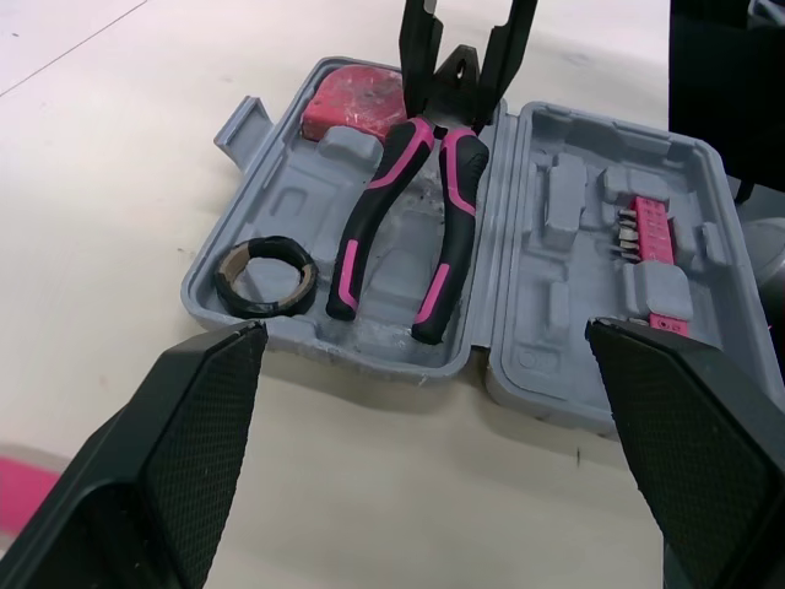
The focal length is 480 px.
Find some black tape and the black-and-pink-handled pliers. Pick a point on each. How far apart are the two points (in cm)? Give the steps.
Black tape: pixel (279, 248), depth ≈ 21.4 cm
Black-and-pink-handled pliers: pixel (410, 140), depth ≈ 22.0 cm
Offset in the image plane ≈ 7.7 cm
Depth offset = 22.0 − 21.4 = 0.6 cm
Total distance = √(offset in the image plane² + depth offset²) = √(7.7² + 0.6²) = 7.7 cm
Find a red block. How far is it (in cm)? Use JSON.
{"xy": [361, 97], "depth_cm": 27.4}
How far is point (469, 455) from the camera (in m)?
0.19
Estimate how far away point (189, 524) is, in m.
0.07
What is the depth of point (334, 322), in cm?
20.5
